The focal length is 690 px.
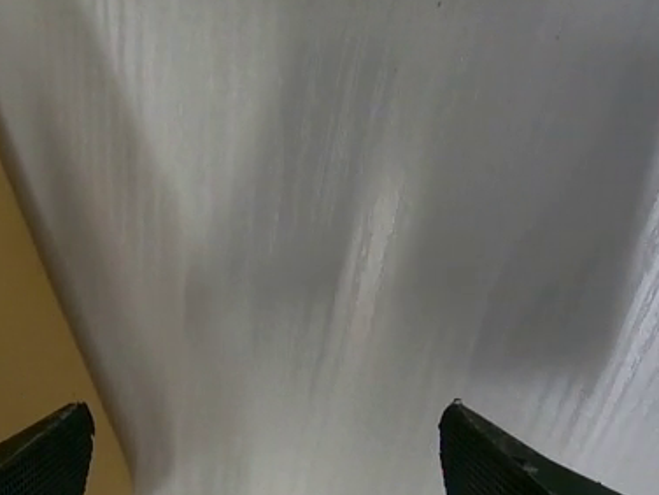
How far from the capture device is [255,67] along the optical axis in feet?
0.482

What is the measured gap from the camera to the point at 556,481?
0.323ft

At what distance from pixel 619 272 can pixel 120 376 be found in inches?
5.05

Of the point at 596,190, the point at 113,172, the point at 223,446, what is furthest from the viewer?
the point at 223,446

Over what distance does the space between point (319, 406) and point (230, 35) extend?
90 millimetres

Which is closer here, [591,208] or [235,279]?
[591,208]

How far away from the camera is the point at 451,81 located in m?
0.139

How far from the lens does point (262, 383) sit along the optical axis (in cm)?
17.4

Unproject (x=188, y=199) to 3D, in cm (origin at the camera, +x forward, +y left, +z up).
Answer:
(16.1, 3.3, 1.1)

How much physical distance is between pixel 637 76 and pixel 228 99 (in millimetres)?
79

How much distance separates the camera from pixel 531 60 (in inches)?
5.28

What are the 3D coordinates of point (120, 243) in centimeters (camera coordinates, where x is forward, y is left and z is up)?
(17.1, 5.3, 0.1)

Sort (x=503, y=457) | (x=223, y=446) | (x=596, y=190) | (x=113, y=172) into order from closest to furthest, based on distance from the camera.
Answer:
(x=503, y=457)
(x=596, y=190)
(x=113, y=172)
(x=223, y=446)

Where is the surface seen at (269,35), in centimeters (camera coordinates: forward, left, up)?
(14.4, 1.3, 4.3)

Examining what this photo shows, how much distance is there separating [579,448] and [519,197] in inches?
2.43

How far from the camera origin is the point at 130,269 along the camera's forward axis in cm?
17.2

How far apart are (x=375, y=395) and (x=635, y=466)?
6.1 centimetres

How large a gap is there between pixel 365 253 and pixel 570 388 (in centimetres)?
5.5

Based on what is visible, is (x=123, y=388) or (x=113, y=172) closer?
(x=113, y=172)

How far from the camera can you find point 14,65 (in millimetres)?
160

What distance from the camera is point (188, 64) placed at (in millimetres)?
150

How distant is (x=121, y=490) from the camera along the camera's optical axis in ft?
0.615

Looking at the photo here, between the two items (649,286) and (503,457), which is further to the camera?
(649,286)
